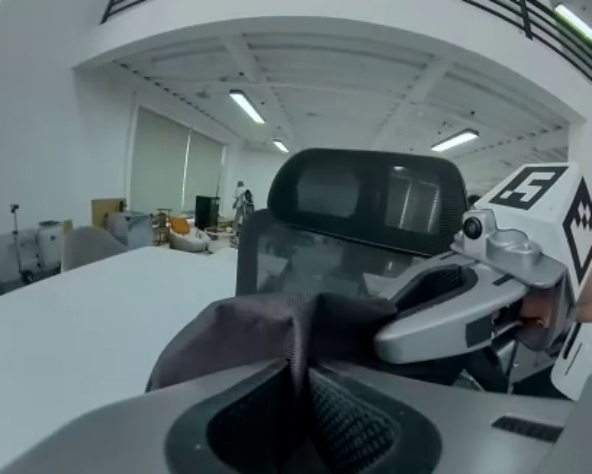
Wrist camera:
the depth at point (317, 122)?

Point (317, 122) sits about 394 cm away.

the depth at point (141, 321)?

It's roughly 39 cm from the lens.

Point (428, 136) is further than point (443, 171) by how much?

The gap is 319 cm.

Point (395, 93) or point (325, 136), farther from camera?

Point (325, 136) is more distant.

